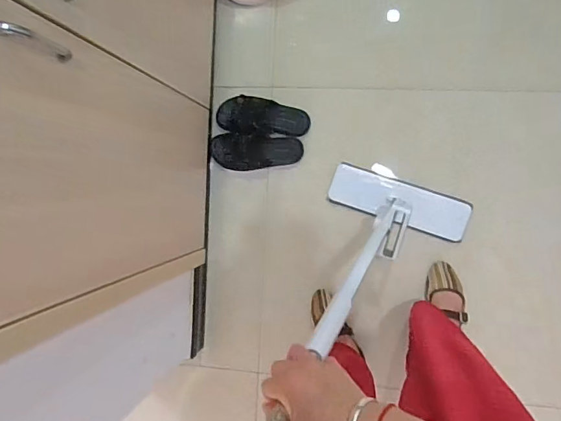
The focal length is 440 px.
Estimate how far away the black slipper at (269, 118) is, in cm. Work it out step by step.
Edge pixels: (216, 112), (310, 119)
True span across the line of sight ≈ 25.0 cm
Apparent span = √((310 - 216)² + (119 - 112)²) = 94 px
Distance = focal length × true span / apparent span = 440 × 25.0 / 94 = 117.0 cm
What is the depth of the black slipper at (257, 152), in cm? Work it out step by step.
Edge pixels: (210, 150), (302, 156)
True span across the line of sight ≈ 24.8 cm
Apparent span = √((302 - 210)² + (156 - 150)²) = 92 px
Distance = focal length × true span / apparent span = 440 × 24.8 / 92 = 118.6 cm
